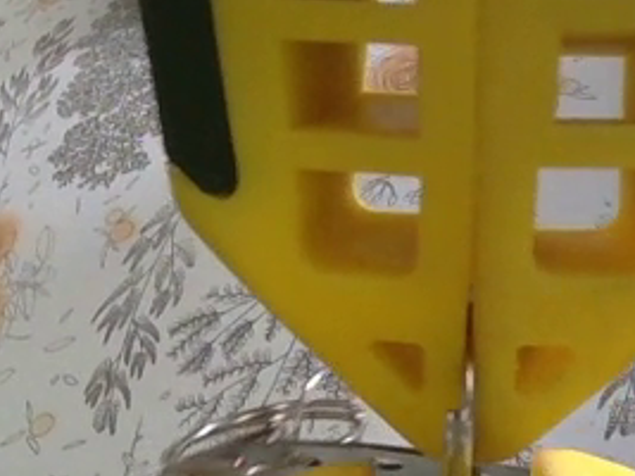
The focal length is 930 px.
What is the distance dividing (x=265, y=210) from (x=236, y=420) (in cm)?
25.3

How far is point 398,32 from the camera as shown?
0.067 metres

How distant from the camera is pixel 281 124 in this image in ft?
0.241

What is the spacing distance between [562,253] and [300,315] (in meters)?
0.023

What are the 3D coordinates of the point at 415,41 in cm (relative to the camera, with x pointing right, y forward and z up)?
(0.7, 6.7, 1.4)

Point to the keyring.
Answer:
(239, 448)

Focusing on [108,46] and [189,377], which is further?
[108,46]

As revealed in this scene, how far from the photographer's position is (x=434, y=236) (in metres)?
0.075

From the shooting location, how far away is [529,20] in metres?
0.065

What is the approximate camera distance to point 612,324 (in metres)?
0.076

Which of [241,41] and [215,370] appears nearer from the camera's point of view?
[241,41]

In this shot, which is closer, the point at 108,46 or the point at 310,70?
the point at 310,70

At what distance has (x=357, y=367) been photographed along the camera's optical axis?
0.084 metres

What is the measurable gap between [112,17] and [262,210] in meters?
0.475

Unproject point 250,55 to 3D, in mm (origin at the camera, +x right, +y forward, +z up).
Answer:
(-5, 71, 14)

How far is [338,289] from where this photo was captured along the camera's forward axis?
0.263ft

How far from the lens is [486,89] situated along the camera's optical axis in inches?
2.70
